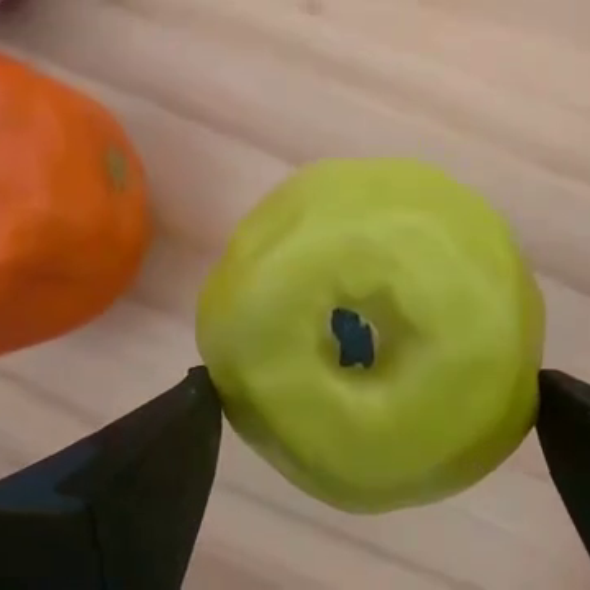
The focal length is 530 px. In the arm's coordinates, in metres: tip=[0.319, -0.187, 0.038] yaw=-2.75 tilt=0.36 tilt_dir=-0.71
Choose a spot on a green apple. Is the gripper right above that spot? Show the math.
Green apple: at (369, 331)
Spot straight below the gripper: (385, 388)
Gap right in the picture ≈ -0.001 m
Gap up in the picture ≈ 0.013 m
Picture right, in the arm's axes = (cos(yaw), sin(yaw)) = (cos(-2.75), sin(-2.75)) = (-0.924, -0.382)
Picture up, in the arm's axes = (-sin(yaw), cos(yaw)) = (0.382, -0.924)
Move = gap right × picture right + gap up × picture up = -0.001 × (-0.924, -0.382) + 0.013 × (0.382, -0.924) = (0.006, -0.012) m
New position = tip + move = (0.319, -0.187) + (0.006, -0.012) = (0.325, -0.199) m
Distance to move = √(0.006² + (-0.012)²) = 0.013 m
Lined up (within 0.02 m)? 0.013 < 0.02, so yes
